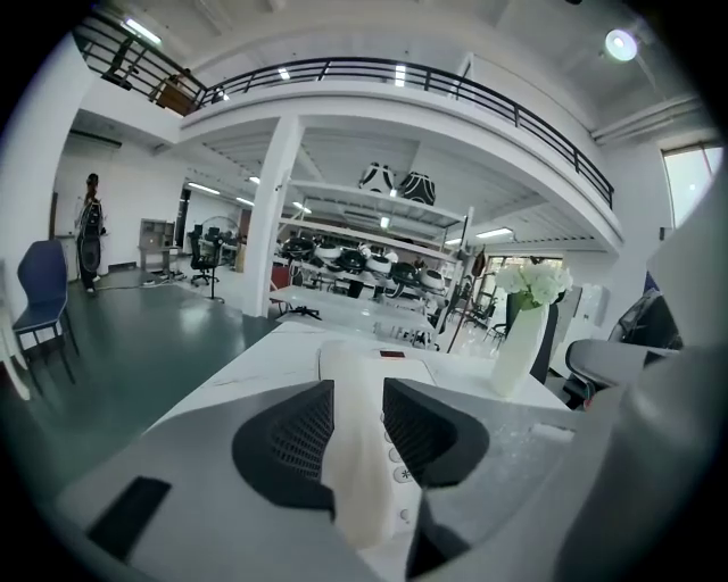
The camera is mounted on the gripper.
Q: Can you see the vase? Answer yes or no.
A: Yes
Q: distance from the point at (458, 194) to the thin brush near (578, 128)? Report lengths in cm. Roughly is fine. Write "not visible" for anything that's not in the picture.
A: not visible
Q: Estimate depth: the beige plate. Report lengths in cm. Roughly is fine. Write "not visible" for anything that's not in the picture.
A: not visible
